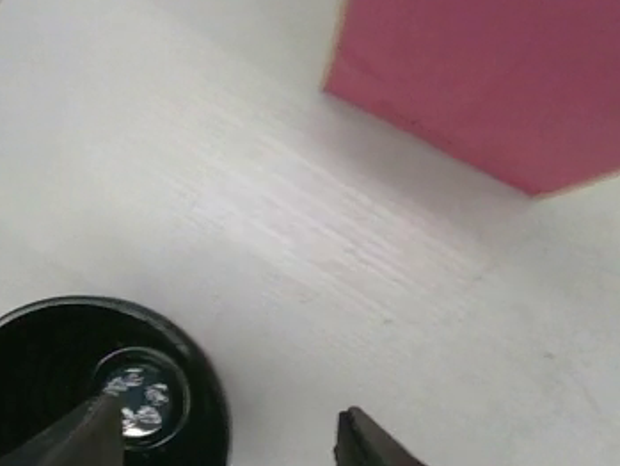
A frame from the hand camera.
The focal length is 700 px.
Report fingertip-to-black cup range. Roughly is fine. Answer in a sentence. -> The black cup is 15cm away.
